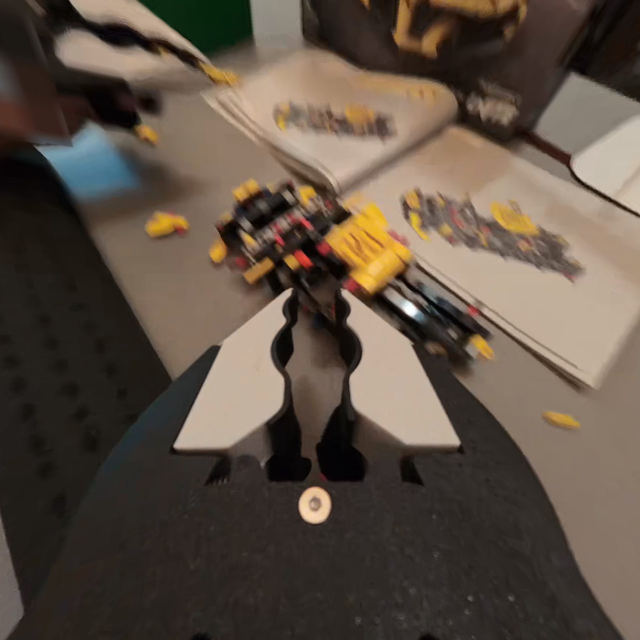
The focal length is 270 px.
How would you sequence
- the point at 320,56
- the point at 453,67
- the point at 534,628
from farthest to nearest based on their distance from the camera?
the point at 320,56 > the point at 453,67 > the point at 534,628

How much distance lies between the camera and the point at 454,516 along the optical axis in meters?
0.048

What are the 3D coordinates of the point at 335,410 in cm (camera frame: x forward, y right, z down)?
(19.0, 1.1, 6.4)

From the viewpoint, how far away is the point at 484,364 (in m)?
0.203

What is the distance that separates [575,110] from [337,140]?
0.309 meters

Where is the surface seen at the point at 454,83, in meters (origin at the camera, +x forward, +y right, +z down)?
(0.313, 0.157, -0.275)

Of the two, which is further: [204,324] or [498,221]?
[498,221]

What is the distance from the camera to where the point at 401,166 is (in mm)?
291

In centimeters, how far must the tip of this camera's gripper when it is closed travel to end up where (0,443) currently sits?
21.0

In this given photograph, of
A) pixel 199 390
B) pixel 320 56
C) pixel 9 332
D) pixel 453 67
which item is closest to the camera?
pixel 199 390

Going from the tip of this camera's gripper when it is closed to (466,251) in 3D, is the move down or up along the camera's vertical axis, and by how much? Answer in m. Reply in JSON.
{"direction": "up", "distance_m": 0.048}

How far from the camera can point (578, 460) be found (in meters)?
0.175

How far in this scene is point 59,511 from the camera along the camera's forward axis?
0.479 feet

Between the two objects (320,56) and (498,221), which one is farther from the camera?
(320,56)

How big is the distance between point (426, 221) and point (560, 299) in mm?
129

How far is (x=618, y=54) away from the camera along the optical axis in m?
1.519

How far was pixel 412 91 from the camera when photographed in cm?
31.6

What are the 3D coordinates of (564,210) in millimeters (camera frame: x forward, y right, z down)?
(263, 240, -107)

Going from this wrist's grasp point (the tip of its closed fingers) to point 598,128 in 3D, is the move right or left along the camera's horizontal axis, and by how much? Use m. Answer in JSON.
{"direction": "right", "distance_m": 0.332}

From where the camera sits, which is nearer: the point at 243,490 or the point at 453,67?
the point at 243,490

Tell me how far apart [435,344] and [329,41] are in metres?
0.492

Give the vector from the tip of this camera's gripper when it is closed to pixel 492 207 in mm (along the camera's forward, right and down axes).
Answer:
(114, 172, -96)

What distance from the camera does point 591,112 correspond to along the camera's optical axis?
333mm

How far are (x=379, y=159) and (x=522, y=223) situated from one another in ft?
0.500

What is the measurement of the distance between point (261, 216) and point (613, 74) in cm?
264.4

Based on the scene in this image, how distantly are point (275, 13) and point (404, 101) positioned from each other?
381 millimetres

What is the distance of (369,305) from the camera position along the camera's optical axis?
0.602ft
